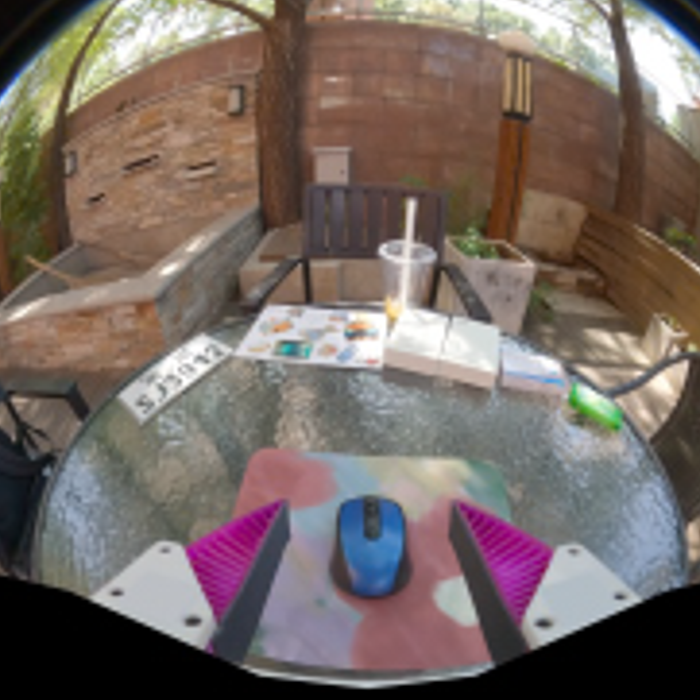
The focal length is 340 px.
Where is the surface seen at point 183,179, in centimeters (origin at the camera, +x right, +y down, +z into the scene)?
(-160.5, -167.0, 265.3)

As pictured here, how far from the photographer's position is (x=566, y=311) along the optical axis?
7.263 feet

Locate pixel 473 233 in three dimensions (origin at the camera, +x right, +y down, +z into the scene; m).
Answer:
(0.694, -0.679, 1.770)

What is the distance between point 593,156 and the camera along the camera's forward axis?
8.018 ft

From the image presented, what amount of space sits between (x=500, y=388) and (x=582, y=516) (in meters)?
0.203

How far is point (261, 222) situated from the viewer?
2902mm

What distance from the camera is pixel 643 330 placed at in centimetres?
198.5

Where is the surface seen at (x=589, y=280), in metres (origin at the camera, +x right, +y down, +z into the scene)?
(2.186, -0.706, 2.500)

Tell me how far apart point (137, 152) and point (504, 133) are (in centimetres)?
323.1

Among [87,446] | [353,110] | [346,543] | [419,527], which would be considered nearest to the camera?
[346,543]

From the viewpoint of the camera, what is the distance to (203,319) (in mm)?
1924

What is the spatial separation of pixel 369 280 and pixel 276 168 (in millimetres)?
1403

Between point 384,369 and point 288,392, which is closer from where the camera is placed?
point 288,392

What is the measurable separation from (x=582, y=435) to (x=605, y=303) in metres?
2.992

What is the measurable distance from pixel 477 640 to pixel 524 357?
1.236ft

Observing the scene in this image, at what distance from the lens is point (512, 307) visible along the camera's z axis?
1.645m

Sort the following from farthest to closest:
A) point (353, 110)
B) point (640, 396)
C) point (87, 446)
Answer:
point (353, 110) > point (640, 396) > point (87, 446)

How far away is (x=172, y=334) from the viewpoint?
1.576 m

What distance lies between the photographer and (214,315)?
2083mm

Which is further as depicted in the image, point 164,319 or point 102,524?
point 164,319

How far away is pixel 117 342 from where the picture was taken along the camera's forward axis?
151.6cm

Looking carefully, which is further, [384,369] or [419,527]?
[384,369]

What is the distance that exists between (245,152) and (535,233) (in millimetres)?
2874
